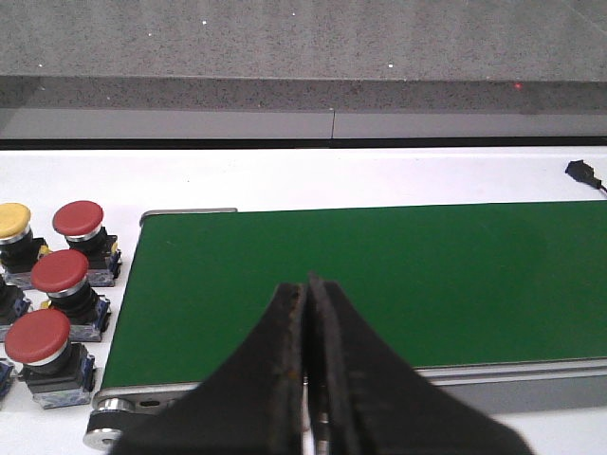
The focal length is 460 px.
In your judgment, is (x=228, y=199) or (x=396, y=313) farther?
(x=228, y=199)

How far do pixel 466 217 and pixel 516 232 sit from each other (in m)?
0.040

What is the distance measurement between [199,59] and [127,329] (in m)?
0.339

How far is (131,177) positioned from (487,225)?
1.234 ft

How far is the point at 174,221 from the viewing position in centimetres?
38.0

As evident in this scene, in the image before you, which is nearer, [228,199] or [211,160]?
[228,199]

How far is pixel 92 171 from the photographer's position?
0.532m

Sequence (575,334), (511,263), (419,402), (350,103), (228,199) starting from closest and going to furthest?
(419,402), (575,334), (511,263), (228,199), (350,103)

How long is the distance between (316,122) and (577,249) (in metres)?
0.308

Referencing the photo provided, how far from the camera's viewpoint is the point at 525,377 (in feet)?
0.997

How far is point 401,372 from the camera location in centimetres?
7.2

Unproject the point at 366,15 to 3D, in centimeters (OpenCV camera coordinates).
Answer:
(8.7, -26.8, 65.7)

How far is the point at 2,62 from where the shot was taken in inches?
20.29

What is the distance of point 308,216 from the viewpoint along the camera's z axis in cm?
38.9

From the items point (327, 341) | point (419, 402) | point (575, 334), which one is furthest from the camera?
point (575, 334)

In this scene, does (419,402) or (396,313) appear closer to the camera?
(419,402)

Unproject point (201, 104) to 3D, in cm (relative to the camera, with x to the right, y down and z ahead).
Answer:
(-11.7, -11.6, 53.1)

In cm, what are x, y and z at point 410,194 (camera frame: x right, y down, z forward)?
(11.8, -1.3, 52.0)

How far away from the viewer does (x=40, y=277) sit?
329 mm

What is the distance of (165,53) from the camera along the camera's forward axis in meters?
0.543

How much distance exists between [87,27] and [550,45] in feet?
1.920

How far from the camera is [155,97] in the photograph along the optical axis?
521 millimetres

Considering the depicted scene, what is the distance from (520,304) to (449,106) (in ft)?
0.937
